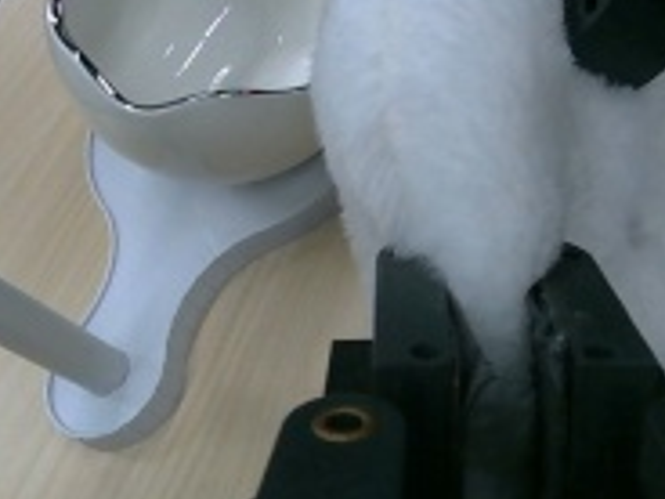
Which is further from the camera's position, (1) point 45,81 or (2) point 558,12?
(1) point 45,81

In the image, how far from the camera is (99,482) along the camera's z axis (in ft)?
1.065

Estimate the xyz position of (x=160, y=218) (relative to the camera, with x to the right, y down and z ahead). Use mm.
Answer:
(-76, -14, 362)

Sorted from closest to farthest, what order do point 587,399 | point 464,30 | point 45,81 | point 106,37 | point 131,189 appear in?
point 587,399 → point 464,30 → point 106,37 → point 131,189 → point 45,81

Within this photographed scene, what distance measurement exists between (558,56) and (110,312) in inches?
10.94

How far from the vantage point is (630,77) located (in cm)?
11.5

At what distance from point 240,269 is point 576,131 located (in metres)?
0.253

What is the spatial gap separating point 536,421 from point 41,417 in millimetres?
307

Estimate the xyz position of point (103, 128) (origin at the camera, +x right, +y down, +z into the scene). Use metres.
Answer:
(-0.087, -0.046, 0.311)

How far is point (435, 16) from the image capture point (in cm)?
9.7

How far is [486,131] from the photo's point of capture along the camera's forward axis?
9.3cm

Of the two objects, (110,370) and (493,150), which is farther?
(110,370)

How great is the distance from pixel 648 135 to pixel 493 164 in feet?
0.140

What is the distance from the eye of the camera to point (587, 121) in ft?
0.368

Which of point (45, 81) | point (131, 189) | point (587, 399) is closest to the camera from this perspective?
point (587, 399)

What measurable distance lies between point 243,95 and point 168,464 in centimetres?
14.7

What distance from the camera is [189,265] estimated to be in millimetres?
343

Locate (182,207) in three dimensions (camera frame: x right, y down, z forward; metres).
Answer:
(-0.066, -0.019, 0.360)

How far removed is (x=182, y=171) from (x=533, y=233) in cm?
24.1

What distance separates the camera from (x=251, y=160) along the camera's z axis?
12.17 inches

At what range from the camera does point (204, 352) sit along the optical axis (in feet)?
1.105

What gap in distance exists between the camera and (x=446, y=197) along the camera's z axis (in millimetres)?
93

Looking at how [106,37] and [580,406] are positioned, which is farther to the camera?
[106,37]
